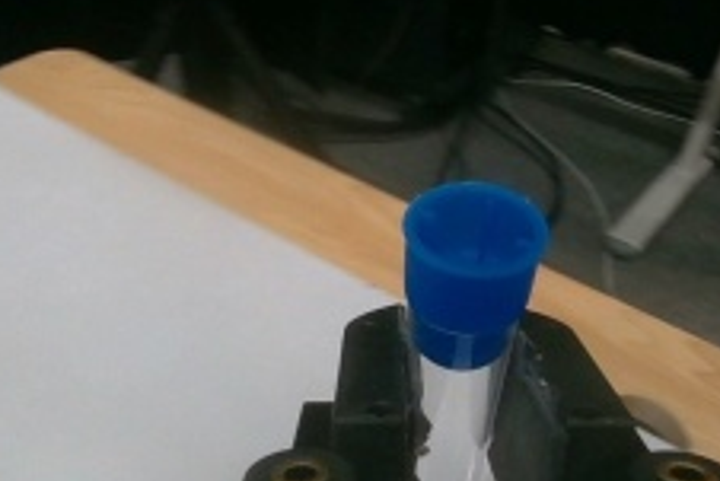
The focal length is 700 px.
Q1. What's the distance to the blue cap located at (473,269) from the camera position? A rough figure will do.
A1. Approximately 7 centimetres.

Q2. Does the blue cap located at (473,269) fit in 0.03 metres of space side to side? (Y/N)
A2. Y.

